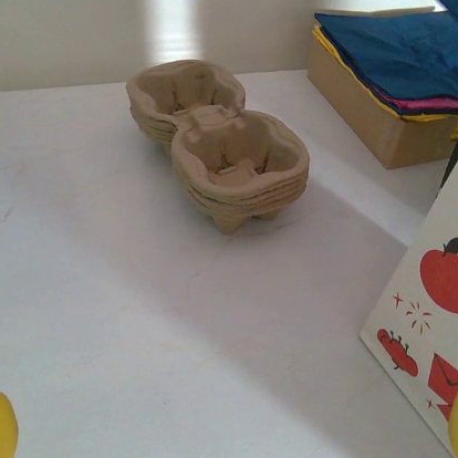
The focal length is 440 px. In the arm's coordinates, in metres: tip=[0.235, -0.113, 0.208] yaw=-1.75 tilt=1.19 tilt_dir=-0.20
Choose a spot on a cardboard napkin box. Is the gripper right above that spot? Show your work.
Cardboard napkin box: at (389, 131)
Spot straight below the gripper: below the picture
Error right in the picture ≈ 0.171 m
Error up in the picture ≈ 0.344 m
Picture right, in the arm's axes = (cos(yaw), sin(yaw)) = (cos(-1.75), sin(-1.75)) = (-0.178, -0.984)
Picture up, in the arm's axes = (-sin(yaw), cos(yaw)) = (0.984, -0.178)
Move = error right × picture right + error up × picture up = 0.171 × (-0.178, -0.984) + 0.344 × (0.984, -0.178) = (0.308, -0.229) m
Target = tip + move = (0.235, -0.113) + (0.308, -0.229) = (0.543, -0.342) m
Distance to move = √(0.308² + (-0.229)²) = 0.384 m
Lined up (within 0.02 m)? 0.384 ≥ 0.02, so no
